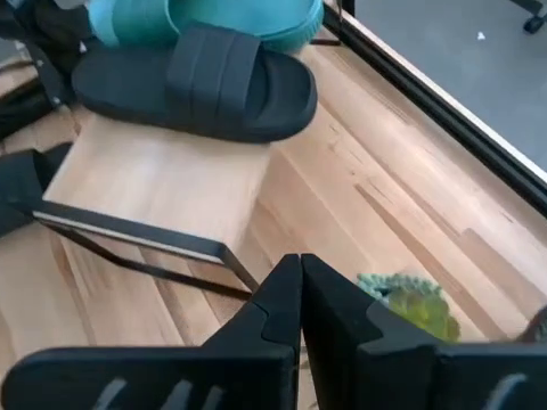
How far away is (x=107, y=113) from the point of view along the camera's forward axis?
1.114 feet

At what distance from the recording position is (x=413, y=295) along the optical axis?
13.03 inches

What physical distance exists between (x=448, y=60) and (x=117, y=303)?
5.618 feet

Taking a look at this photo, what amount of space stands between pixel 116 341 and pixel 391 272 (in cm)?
32.1

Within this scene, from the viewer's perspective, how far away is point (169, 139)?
0.340 m

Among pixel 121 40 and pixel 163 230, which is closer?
pixel 163 230

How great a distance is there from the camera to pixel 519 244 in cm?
40.2

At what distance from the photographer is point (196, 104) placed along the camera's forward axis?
11.76 inches

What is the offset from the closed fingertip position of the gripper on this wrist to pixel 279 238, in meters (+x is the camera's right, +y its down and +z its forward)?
(-0.001, 0.022, 0.335)

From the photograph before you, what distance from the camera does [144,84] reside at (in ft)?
1.097

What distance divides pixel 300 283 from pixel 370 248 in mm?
357

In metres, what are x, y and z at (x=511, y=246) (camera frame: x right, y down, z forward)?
(0.257, 0.045, 0.402)

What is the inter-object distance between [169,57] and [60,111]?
0.354 metres

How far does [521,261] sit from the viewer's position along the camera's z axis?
0.394 meters

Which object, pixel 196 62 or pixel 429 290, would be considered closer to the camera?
pixel 196 62

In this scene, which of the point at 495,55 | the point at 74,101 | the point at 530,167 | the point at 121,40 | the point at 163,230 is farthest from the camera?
the point at 495,55

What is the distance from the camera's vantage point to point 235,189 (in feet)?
1.009

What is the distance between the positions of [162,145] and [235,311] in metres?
0.200

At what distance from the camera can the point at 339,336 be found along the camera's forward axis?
0.219 feet

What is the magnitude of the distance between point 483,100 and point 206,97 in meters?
1.572

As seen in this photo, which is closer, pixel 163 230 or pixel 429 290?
pixel 163 230

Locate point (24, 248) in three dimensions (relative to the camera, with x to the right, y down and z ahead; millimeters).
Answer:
(-337, 59, 490)

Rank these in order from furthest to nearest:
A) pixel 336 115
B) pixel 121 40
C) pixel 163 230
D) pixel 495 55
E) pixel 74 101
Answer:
1. pixel 495 55
2. pixel 74 101
3. pixel 336 115
4. pixel 121 40
5. pixel 163 230

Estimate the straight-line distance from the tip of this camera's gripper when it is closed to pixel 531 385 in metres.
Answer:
0.075

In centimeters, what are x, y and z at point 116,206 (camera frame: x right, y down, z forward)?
(-13.3, 0.2, 31.1)

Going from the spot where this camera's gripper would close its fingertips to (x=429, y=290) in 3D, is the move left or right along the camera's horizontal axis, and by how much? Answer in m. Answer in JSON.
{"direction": "right", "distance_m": 0.153}

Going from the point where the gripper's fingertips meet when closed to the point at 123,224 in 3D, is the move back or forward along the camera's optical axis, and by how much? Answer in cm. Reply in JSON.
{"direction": "forward", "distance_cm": 18.8}
